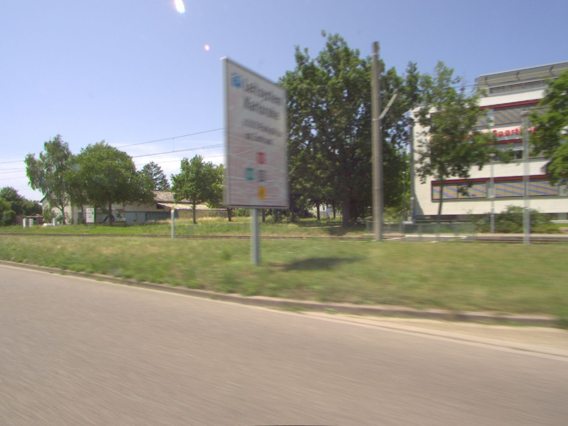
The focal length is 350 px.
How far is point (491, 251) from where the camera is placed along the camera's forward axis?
9835 millimetres

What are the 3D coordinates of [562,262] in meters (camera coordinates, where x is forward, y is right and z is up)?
(8.30, 6.77, -1.17)

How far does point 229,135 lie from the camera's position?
7.98 m

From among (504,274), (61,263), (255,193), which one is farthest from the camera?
(61,263)

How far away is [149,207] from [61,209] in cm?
1705

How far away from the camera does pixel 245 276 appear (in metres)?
7.21

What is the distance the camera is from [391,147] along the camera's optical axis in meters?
32.2

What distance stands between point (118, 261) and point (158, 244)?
528 centimetres

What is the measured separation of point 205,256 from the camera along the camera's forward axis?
34.3 feet

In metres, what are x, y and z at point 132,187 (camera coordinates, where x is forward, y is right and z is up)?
(50.87, -21.83, 3.44)

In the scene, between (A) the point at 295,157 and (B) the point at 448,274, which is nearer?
(B) the point at 448,274

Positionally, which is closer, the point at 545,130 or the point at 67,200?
the point at 545,130

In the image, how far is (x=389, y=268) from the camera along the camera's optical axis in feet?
25.9

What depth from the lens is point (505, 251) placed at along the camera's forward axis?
9860 millimetres

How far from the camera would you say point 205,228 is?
2871 centimetres

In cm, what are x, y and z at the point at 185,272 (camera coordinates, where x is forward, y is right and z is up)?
(828, -233, -135)

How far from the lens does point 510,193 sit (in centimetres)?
3100

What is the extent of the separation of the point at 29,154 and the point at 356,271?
55.7 meters

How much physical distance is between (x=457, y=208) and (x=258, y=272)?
3082 centimetres

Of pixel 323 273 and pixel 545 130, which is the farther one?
pixel 545 130

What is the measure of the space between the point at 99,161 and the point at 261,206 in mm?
50434

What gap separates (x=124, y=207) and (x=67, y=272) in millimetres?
65567

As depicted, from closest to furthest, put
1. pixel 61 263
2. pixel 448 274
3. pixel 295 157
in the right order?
pixel 448 274 → pixel 61 263 → pixel 295 157
